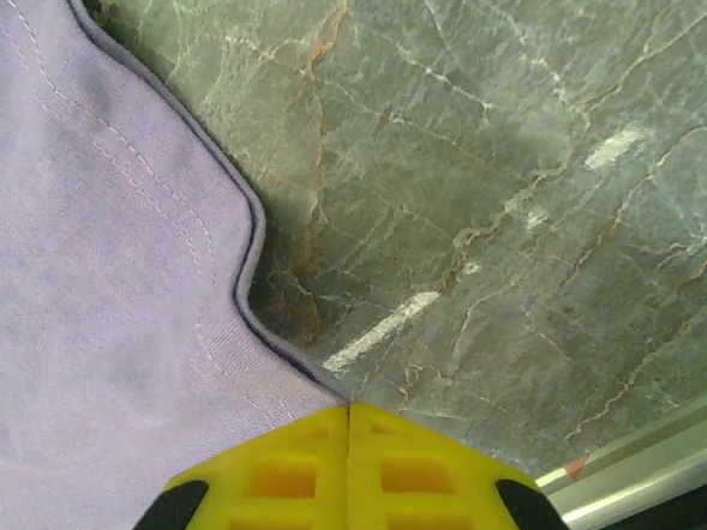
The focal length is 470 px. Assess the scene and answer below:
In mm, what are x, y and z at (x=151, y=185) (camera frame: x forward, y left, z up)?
(113, 49, 19)

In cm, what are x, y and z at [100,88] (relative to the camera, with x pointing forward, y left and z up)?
(10.3, 5.7, 4.0)

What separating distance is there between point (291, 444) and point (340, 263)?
0.052m

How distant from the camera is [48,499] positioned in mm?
174

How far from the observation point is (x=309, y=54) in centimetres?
9.7

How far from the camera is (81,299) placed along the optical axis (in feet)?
0.437

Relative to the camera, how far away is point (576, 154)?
0.099 meters

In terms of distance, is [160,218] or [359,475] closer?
[359,475]

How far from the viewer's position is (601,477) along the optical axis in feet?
0.456

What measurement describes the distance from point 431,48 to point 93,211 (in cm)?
9.2

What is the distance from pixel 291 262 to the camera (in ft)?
0.391

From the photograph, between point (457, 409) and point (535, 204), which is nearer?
point (535, 204)

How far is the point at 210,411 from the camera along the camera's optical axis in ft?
0.434

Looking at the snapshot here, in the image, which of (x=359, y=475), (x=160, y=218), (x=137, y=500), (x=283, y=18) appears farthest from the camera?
(x=137, y=500)

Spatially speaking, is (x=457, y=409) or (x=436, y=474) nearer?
(x=436, y=474)

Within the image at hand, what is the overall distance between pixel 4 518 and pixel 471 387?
19.1cm

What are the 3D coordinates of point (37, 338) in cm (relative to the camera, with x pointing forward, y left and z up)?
(14.3, 9.7, -2.3)

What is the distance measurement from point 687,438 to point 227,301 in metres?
0.128

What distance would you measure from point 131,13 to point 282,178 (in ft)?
0.155

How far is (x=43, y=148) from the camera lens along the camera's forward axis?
112 mm

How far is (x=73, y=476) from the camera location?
0.164 metres

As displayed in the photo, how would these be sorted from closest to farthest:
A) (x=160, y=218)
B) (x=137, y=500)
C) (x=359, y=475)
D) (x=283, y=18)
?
1. (x=359, y=475)
2. (x=283, y=18)
3. (x=160, y=218)
4. (x=137, y=500)

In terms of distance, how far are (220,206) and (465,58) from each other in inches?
2.53
